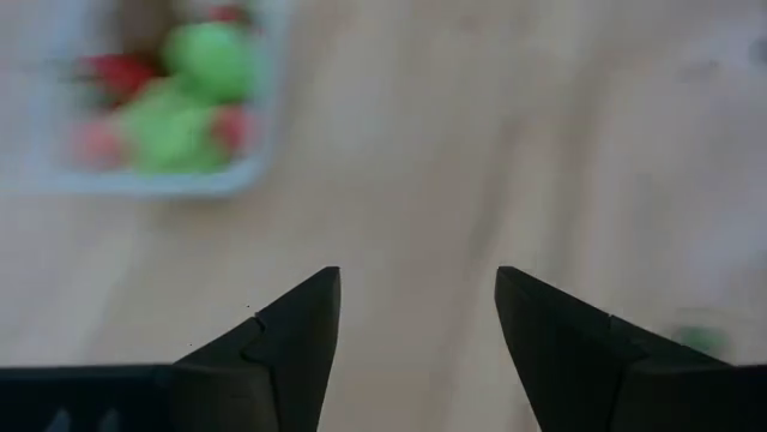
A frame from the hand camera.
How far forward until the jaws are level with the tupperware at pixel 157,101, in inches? roughly 5.1 inches
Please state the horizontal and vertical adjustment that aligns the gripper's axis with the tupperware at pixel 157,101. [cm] 14.0 centimeters to the left / 4.4 centimeters up
